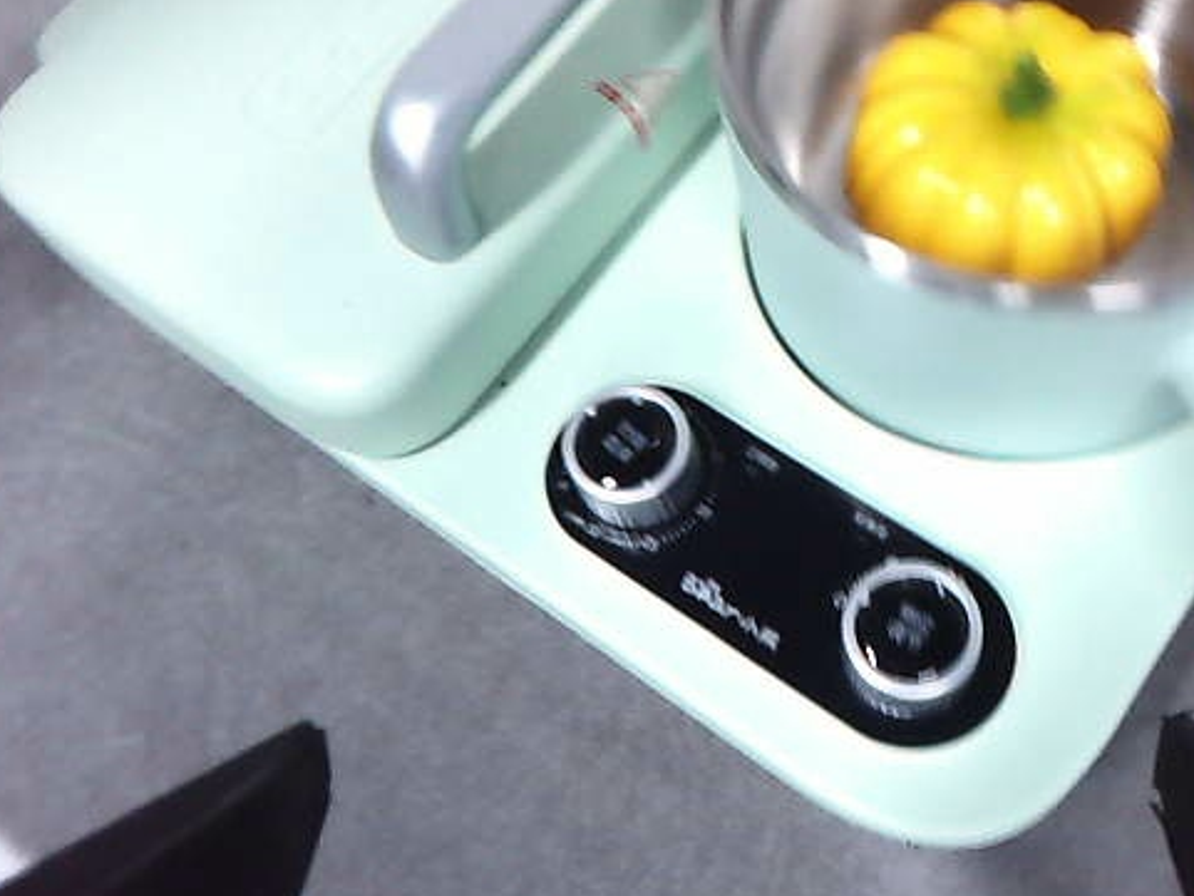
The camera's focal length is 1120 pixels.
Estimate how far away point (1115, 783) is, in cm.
31.3
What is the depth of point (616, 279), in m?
0.321
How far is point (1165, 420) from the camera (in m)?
0.270
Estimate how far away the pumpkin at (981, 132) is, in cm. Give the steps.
Physical size ≈ 7.2 cm
Opposite edges: (859, 110), (1162, 166)
Size in the image = sqrt((1162 - 859)^2 + (166 - 110)^2) = 308 px
Depth = focal length * physical size / size in the image = 1120 * 7.2 / 308 = 26.2 cm
